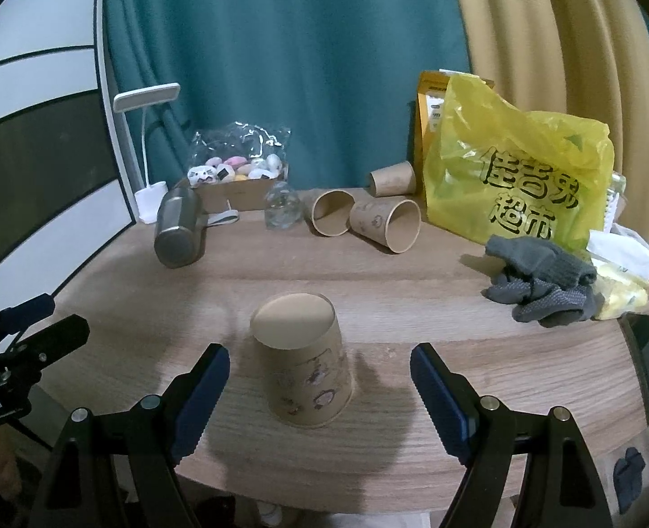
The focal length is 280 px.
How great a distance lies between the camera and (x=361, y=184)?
603mm

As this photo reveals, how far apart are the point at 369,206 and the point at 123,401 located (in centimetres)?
36.9

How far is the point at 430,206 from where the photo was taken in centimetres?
40.5

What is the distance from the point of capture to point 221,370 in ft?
0.33

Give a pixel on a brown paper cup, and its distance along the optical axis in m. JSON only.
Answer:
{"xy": [305, 363], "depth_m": 0.148}

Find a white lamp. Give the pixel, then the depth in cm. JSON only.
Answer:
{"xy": [151, 201], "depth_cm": 56.6}

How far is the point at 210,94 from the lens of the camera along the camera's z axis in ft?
1.64

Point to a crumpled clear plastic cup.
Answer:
[283,208]

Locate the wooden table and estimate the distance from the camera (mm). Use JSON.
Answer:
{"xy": [414, 291], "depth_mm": 293}

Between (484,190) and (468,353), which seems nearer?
(468,353)

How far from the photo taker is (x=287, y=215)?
0.46m

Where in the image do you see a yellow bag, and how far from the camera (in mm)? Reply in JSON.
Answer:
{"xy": [516, 179], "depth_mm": 312}

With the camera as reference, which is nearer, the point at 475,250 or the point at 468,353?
the point at 468,353

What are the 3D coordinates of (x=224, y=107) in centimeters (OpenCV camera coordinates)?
(-22.0, -35.0, 51.9)

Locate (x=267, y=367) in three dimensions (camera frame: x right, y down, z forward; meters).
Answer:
(-0.033, 0.061, 0.153)

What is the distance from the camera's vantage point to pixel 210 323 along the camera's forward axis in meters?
0.28

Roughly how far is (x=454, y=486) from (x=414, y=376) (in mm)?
106

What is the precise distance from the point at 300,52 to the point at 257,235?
1.320 ft

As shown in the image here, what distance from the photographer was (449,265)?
1.075 feet

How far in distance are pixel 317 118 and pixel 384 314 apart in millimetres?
468

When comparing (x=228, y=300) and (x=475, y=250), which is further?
(x=475, y=250)

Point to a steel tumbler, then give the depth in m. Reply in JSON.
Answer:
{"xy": [177, 232], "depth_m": 0.347}

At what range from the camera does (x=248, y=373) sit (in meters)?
0.22
